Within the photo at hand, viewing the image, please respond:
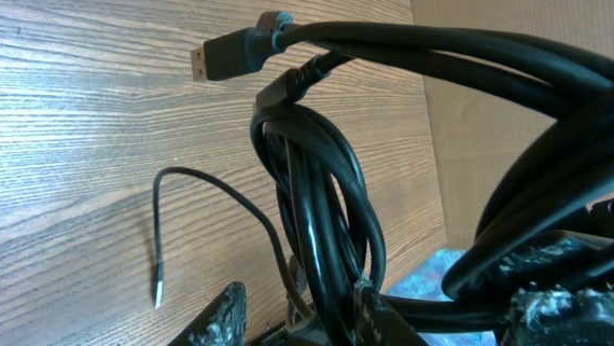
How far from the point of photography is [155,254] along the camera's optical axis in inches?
13.45

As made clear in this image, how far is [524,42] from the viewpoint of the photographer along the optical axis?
0.068 m

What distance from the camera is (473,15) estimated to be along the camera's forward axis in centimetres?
70.8

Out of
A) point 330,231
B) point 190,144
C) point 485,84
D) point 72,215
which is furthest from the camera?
point 190,144

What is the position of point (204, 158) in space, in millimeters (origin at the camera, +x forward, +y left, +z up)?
(389, 114, 16)

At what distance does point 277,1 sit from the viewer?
1.611ft

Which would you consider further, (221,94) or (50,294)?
(221,94)

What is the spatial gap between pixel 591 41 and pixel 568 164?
70.6 cm

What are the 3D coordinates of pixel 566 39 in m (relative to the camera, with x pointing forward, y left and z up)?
(0.611, -0.453, 0.234)

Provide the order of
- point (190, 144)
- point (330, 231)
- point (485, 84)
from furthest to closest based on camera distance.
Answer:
point (190, 144)
point (330, 231)
point (485, 84)

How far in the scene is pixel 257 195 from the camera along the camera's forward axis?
0.437m

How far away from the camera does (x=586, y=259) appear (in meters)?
0.077

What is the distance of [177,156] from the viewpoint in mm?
367

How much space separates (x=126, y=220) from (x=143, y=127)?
9.1 cm

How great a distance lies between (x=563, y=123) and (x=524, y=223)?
2.2 cm

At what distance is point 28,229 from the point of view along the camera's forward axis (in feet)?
0.896

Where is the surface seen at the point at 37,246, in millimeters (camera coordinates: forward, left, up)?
(276, 216, -59)

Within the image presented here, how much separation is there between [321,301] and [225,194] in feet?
1.049

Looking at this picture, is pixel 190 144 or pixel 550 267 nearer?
pixel 550 267

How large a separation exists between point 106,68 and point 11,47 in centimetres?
6.8

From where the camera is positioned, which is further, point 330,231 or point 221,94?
point 221,94

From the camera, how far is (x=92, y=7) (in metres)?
0.321

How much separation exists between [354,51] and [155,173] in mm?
310
